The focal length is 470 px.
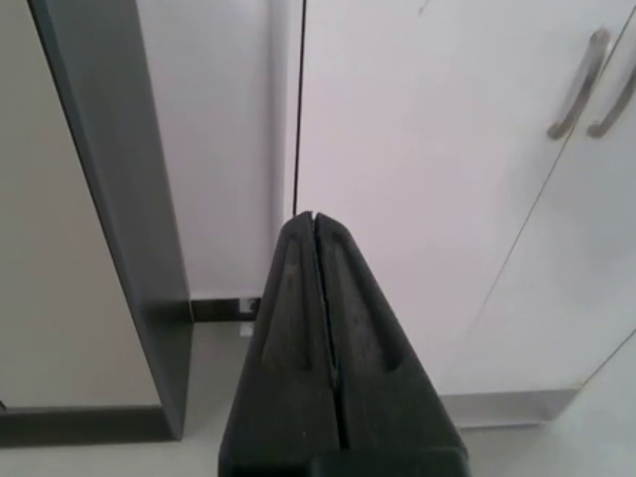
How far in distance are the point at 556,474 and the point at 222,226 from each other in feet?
2.12

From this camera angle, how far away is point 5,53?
0.912 ft

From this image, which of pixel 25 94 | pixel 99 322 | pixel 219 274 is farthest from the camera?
pixel 219 274

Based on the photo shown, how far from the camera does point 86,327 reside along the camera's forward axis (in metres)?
0.47

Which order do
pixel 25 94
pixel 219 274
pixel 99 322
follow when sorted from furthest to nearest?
pixel 219 274
pixel 99 322
pixel 25 94

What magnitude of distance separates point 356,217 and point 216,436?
0.48 metres

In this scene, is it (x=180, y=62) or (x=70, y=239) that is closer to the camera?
(x=70, y=239)

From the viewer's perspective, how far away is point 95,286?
1.389ft

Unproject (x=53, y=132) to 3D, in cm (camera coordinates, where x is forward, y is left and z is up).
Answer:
(31.6, 18.7, 7.6)

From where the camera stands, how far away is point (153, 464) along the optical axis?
26.83 inches

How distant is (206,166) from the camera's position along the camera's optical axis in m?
0.67

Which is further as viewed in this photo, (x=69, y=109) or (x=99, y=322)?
(x=99, y=322)

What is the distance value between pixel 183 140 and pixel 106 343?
0.30m

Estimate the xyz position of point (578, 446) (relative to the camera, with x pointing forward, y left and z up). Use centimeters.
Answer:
(76.3, -40.9, -32.9)

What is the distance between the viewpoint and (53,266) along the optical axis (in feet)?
1.31

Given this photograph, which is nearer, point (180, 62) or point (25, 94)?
point (25, 94)

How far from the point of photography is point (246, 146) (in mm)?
658

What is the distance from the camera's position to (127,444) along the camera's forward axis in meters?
0.70

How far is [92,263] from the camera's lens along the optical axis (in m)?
0.40

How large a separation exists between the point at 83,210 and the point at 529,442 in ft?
2.43

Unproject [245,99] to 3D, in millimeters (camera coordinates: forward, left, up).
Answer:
(615, 97, 184)

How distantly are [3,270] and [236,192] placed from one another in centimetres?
36.4

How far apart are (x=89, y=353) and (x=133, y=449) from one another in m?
0.28
